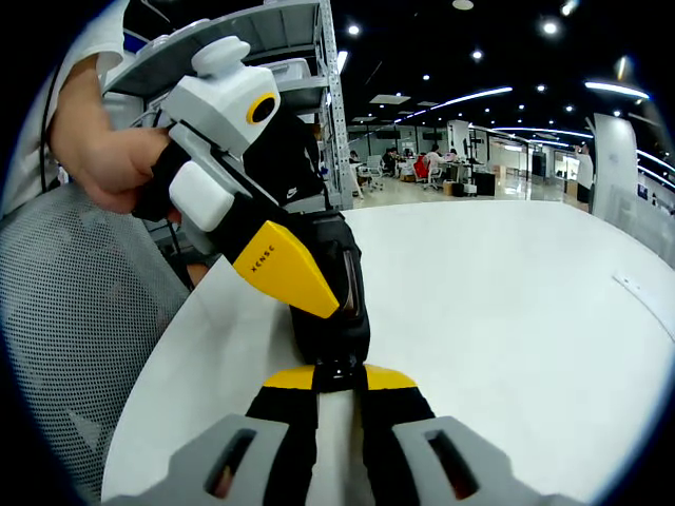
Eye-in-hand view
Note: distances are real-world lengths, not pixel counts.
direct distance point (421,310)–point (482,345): 6.0 cm
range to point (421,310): 17.2 cm
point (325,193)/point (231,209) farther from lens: Point (325,193)
